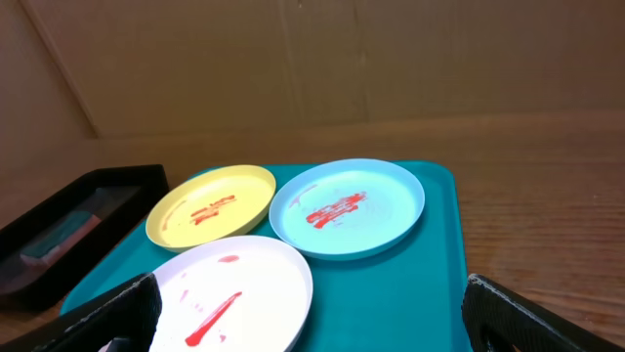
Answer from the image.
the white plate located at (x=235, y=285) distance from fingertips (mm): 252
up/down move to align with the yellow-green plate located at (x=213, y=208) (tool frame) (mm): down: 167
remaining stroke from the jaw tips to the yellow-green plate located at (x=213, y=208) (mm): 330
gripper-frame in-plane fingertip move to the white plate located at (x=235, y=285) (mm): left: 76; down: 165
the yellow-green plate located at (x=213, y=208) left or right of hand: left
